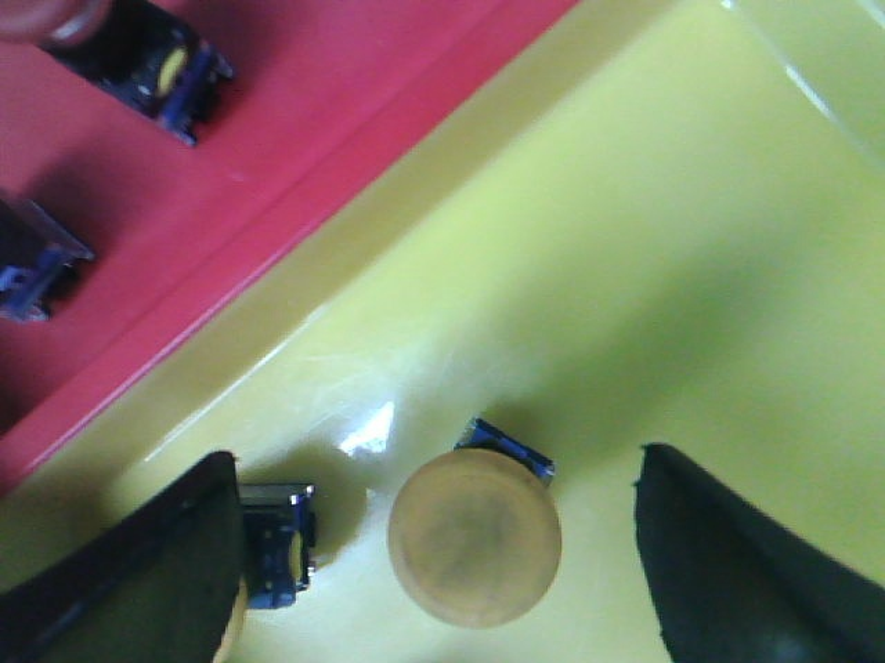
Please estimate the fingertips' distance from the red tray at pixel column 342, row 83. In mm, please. about 168 mm
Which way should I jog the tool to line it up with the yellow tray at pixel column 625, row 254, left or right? right
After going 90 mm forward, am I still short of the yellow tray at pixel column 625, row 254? yes
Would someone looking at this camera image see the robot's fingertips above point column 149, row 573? yes
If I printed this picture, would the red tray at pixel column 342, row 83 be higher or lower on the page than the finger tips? higher
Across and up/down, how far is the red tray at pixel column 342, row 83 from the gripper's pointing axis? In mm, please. left 37 mm / up 63 mm
